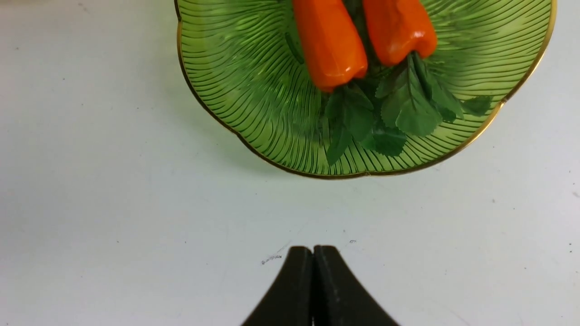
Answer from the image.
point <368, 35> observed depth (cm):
28
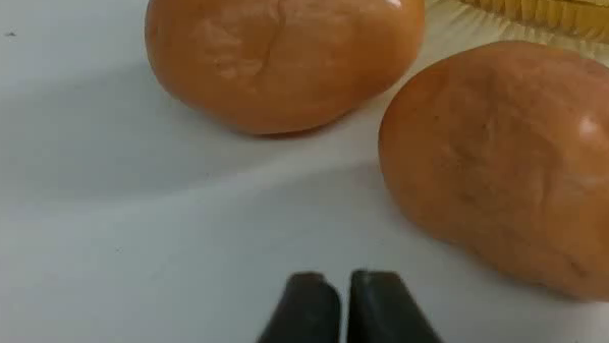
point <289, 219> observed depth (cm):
28
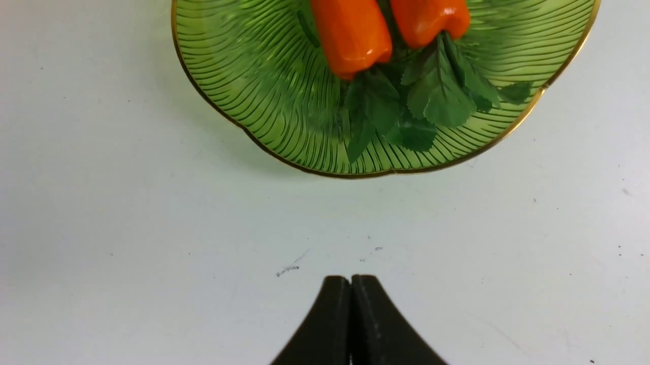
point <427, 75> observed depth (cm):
25
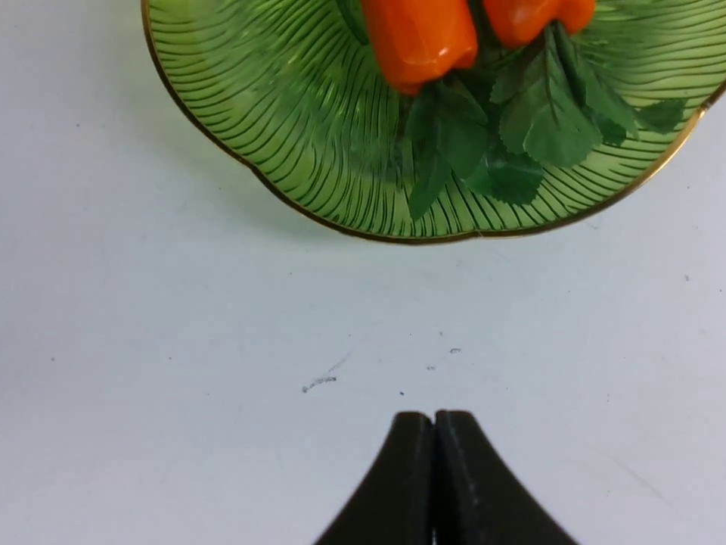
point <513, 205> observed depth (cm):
26
